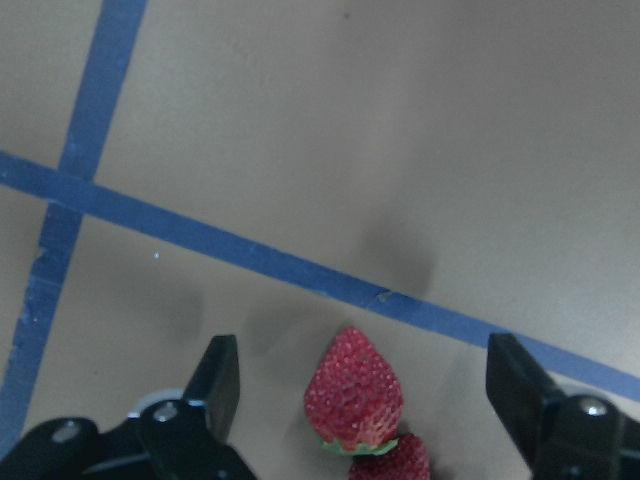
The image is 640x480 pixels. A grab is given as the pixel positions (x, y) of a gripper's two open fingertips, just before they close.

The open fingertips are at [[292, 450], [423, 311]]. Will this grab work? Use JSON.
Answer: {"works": true}

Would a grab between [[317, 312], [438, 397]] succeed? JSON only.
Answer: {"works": false, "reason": "slips"}

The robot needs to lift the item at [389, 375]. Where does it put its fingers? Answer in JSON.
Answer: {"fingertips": [[272, 405], [427, 366]]}

